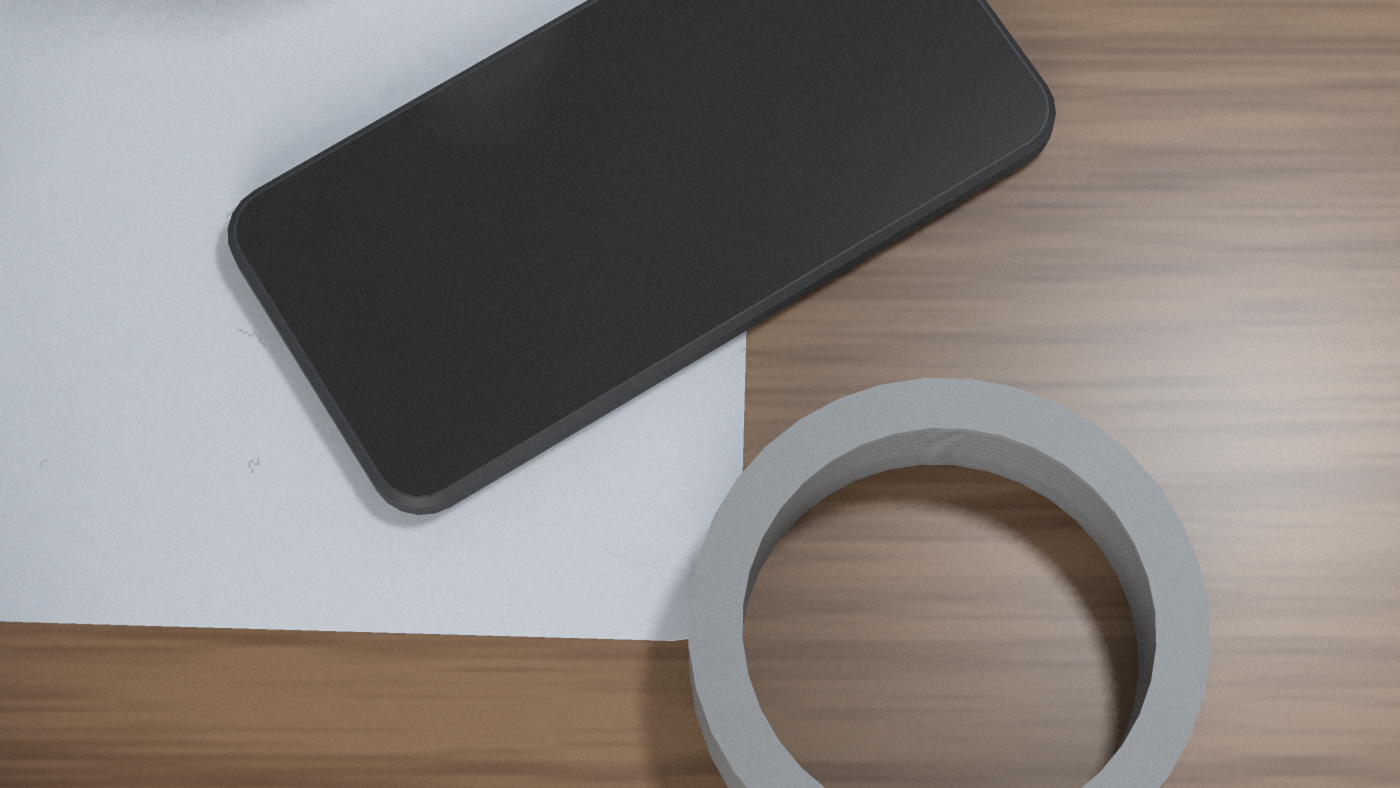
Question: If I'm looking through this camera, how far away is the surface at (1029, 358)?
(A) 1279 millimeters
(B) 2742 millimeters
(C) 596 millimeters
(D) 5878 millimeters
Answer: (C)

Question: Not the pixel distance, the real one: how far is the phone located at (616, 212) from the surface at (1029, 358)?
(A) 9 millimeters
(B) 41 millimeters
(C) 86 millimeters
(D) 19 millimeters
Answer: (C)

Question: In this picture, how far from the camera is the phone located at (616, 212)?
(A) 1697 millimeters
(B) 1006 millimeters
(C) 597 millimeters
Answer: (C)

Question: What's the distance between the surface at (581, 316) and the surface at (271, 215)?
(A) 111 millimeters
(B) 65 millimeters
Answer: (B)

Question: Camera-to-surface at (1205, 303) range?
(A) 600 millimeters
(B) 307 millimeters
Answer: (A)

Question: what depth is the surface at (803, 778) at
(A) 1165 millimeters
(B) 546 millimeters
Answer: (B)

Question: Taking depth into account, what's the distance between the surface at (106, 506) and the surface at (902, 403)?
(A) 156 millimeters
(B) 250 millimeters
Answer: (A)

